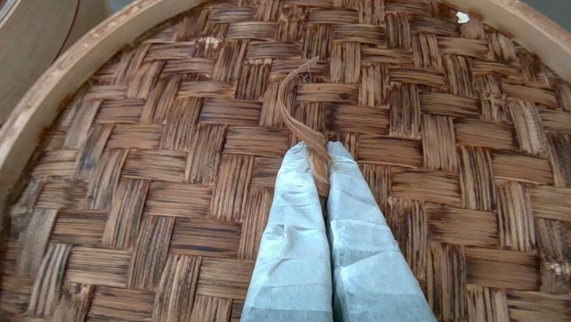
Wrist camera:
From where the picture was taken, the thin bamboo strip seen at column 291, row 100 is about 16.1 cm away.
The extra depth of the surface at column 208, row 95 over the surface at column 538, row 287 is 4.5 cm.
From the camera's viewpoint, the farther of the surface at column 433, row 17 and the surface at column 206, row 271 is the surface at column 433, row 17.
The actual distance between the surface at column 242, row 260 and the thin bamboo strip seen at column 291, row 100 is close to 7.2 cm.
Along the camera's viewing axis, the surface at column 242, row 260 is 13.1 cm out.
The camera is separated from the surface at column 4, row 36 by 16.8 cm.
